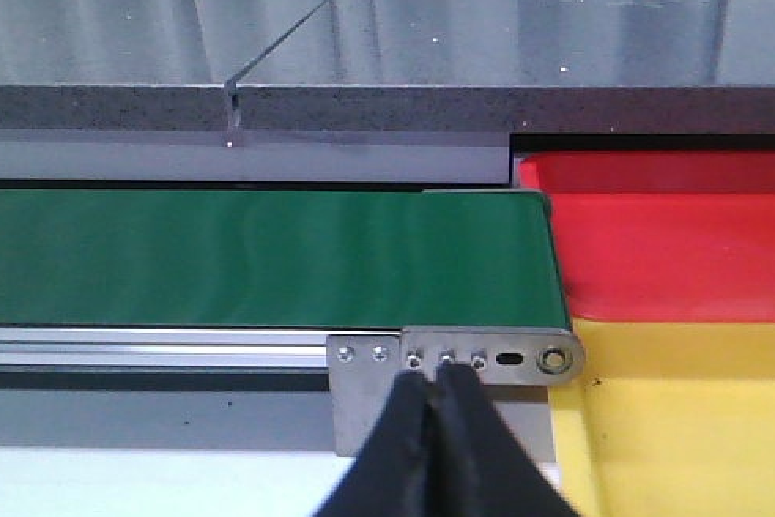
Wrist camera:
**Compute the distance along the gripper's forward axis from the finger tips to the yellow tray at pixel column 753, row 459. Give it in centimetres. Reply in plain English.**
In the gripper's forward direction, the gap from the tips to the yellow tray at pixel column 753, row 459 measures 20.1 centimetres.

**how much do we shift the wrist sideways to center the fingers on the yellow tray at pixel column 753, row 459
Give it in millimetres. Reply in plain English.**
The left/right gap between the gripper fingers and the yellow tray at pixel column 753, row 459 measures 145 millimetres right.

